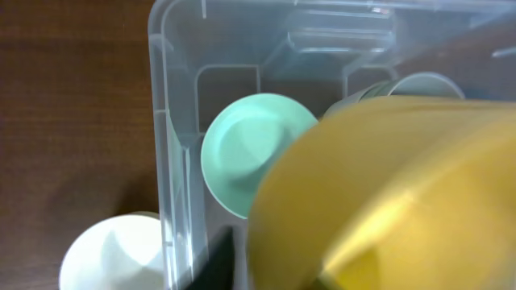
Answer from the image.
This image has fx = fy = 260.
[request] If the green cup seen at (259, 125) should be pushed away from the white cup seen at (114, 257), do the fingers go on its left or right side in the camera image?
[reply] left
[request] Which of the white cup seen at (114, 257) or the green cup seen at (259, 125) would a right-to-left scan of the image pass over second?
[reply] the white cup
